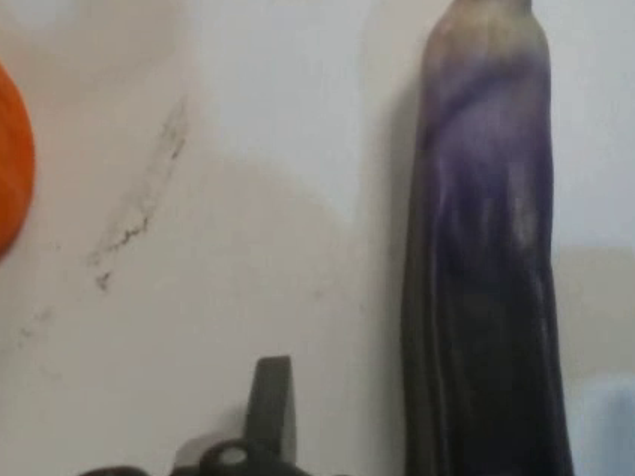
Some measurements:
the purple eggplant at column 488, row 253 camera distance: 20 cm
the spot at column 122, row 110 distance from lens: 23 cm
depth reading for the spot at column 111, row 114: 23 cm
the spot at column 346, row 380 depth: 22 cm
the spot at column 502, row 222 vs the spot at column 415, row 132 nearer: the spot at column 502, row 222
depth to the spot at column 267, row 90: 23 cm
